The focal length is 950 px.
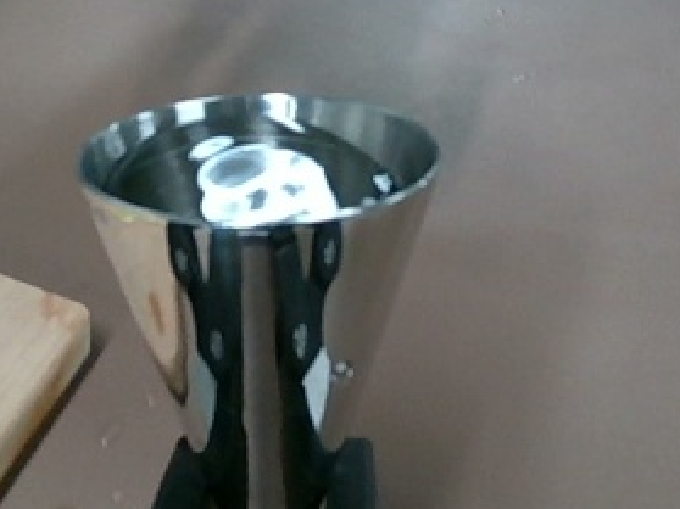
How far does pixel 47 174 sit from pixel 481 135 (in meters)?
0.179

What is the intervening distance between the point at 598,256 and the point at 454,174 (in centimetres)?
6.4

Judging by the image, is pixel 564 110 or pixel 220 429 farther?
pixel 564 110

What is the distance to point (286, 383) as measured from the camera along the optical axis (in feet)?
0.377

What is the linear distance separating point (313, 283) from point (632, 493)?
8.40 inches

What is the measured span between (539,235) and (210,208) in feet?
0.846

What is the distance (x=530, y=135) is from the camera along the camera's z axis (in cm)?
40.9

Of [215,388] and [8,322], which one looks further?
[8,322]

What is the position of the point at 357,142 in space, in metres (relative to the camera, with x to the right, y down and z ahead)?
(0.002, -0.015, 0.128)

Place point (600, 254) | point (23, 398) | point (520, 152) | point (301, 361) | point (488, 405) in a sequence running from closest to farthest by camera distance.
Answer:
point (301, 361)
point (23, 398)
point (488, 405)
point (600, 254)
point (520, 152)

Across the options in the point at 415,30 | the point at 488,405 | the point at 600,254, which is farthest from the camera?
the point at 415,30

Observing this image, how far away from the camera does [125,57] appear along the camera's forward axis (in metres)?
0.398

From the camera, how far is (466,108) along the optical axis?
41.6 centimetres

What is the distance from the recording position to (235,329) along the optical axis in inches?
4.30

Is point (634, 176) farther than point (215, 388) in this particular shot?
Yes

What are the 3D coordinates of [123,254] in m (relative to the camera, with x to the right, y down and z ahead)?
(-0.025, 0.000, 0.111)

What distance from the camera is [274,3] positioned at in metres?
0.450

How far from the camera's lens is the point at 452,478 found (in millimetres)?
281

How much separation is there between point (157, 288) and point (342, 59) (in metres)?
0.331

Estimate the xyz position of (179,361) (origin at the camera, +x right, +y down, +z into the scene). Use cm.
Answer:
(-1.9, 1.3, 11.6)

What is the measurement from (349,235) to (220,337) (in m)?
0.020

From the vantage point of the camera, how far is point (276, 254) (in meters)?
0.103

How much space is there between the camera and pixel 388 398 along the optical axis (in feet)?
0.975
